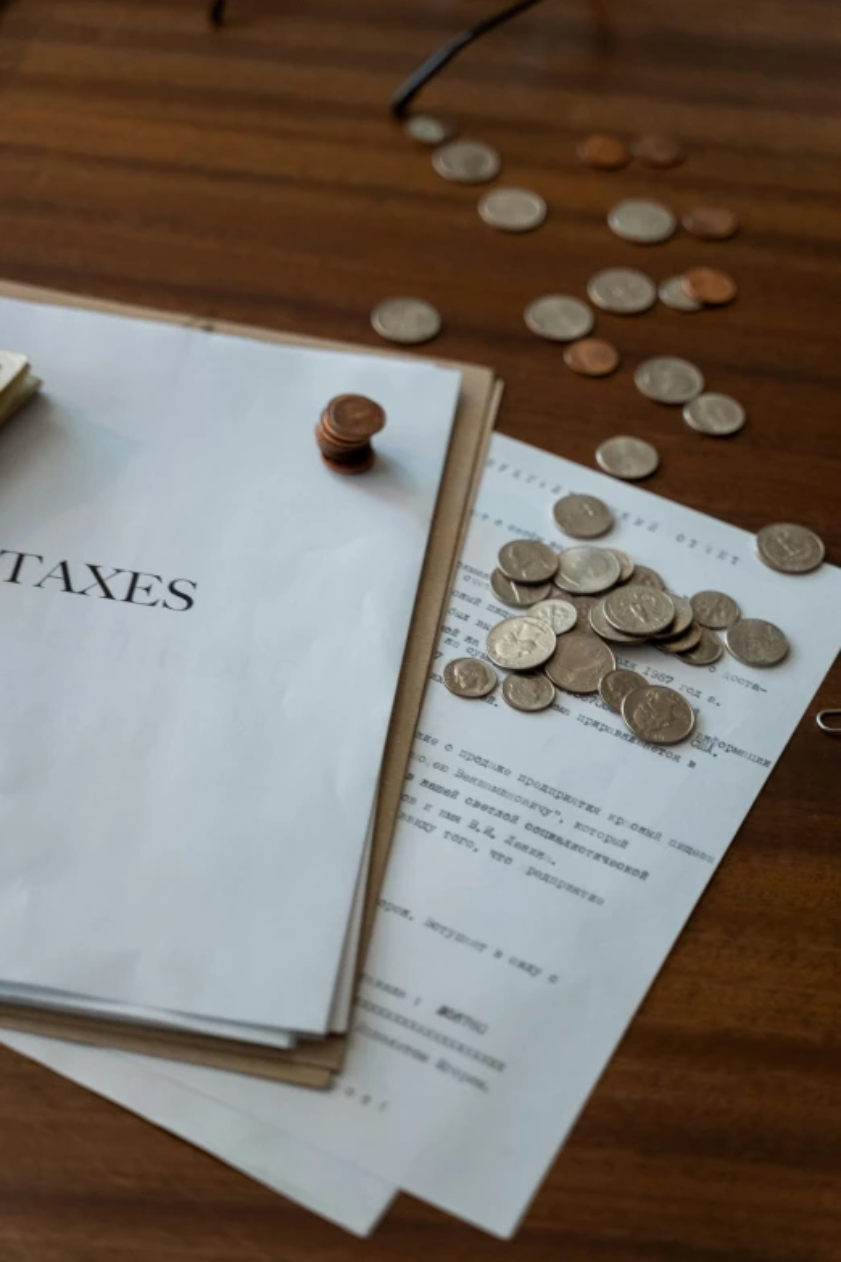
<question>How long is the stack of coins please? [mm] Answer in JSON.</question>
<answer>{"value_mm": 26}</answer>
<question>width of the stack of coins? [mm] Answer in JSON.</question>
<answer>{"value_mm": 19}</answer>
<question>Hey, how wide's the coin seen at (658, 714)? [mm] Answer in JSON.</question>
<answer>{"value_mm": 23}</answer>
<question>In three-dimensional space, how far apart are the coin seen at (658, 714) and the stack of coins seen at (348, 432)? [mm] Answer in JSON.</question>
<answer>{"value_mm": 138}</answer>
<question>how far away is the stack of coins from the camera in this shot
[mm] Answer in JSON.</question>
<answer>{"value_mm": 595}</answer>
